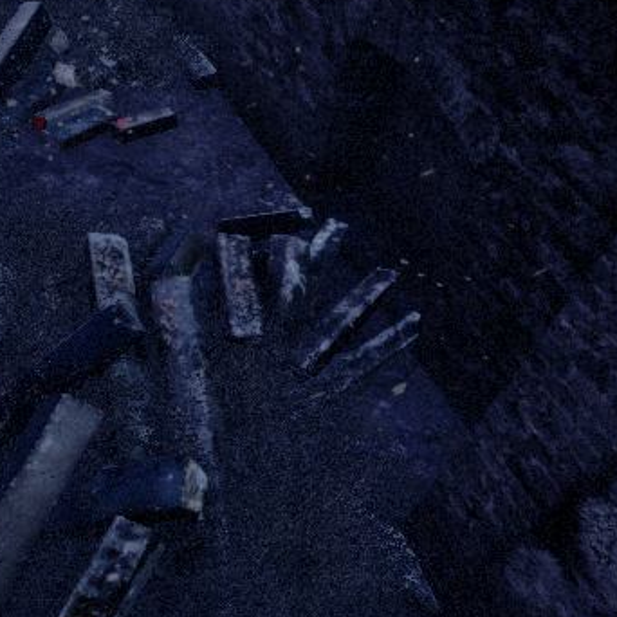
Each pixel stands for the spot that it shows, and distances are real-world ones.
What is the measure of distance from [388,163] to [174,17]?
2882mm

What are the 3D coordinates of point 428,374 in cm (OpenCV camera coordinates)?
(79, 43, 365)

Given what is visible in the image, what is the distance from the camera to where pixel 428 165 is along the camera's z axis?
379cm

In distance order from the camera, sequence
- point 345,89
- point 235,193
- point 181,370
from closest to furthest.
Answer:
1. point 181,370
2. point 345,89
3. point 235,193

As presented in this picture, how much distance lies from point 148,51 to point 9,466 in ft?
13.6

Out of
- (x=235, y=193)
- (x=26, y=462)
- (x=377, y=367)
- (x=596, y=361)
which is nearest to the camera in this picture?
(x=596, y=361)

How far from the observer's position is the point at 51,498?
7.35ft

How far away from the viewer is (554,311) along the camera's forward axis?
263cm

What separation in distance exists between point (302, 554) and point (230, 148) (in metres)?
3.47

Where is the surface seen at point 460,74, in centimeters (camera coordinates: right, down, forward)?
(78, -117, 284)

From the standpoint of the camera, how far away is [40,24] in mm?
4953

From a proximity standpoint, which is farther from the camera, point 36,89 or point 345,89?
point 36,89

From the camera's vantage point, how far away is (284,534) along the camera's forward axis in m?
2.47

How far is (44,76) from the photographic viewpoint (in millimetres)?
4853

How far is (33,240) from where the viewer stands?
3.11 metres

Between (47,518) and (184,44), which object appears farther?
(184,44)

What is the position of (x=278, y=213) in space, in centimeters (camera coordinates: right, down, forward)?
(-18, -65, 408)

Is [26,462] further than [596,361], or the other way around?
[26,462]

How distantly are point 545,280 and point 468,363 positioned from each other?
2.65 ft

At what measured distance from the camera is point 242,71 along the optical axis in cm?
507

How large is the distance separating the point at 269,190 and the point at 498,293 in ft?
7.66

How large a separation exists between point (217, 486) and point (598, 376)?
66.7 inches

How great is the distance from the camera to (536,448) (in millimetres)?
1818
